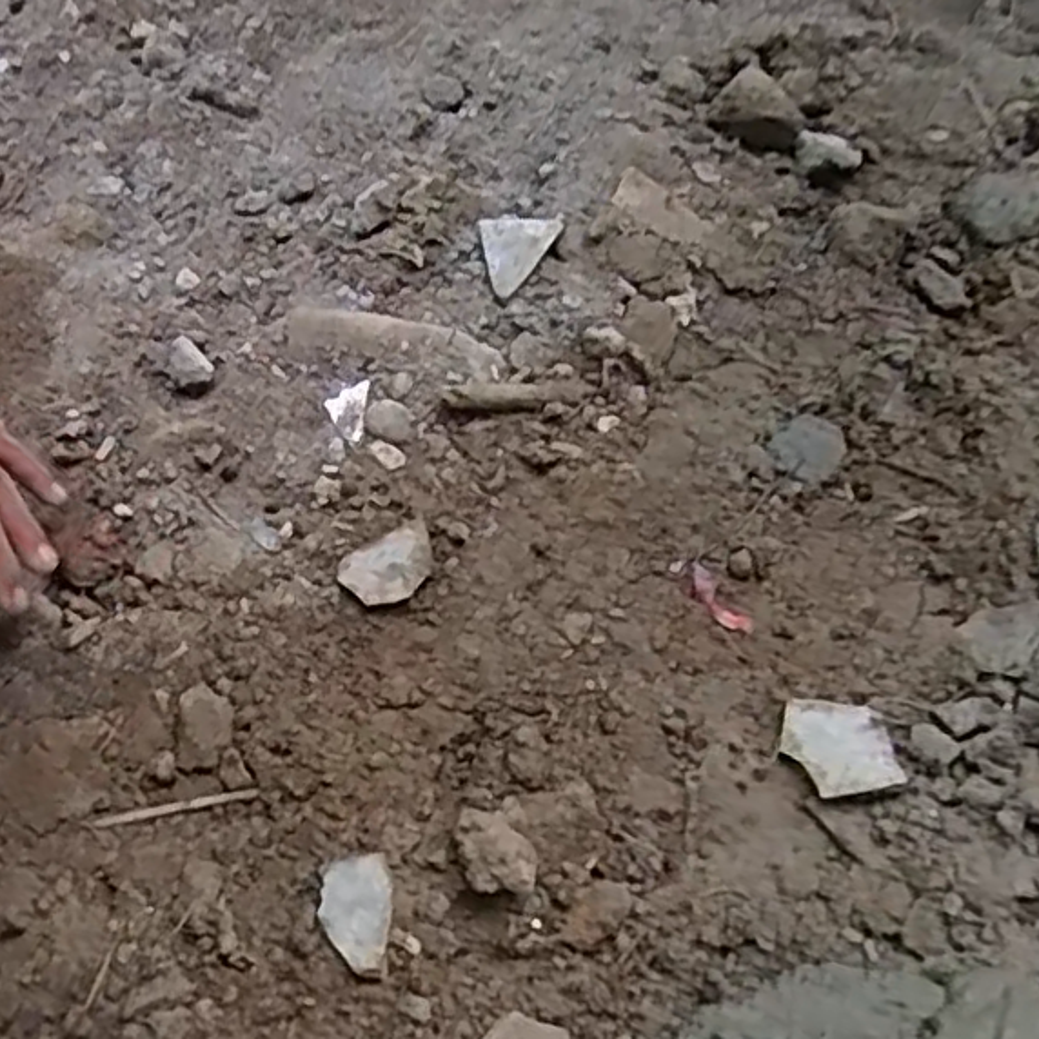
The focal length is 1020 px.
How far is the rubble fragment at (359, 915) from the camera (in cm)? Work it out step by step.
Edge pixels: (375, 852), (360, 976)
True size ~ 6.0 cm
Apparent size = sqrt((375 - 360)**2 + (976 - 852)**2) = 125 px
Depth = focal length * true size / apparent size = 1020 * 6.0 / 125 = 49.0 cm
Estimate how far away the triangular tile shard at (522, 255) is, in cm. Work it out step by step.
Edge pixels: (477, 225), (564, 225)
True size ~ 5.4 cm
Apparent size = 564 - 477 = 87 px
Depth = focal length * true size / apparent size = 1020 * 5.4 / 87 = 63.3 cm
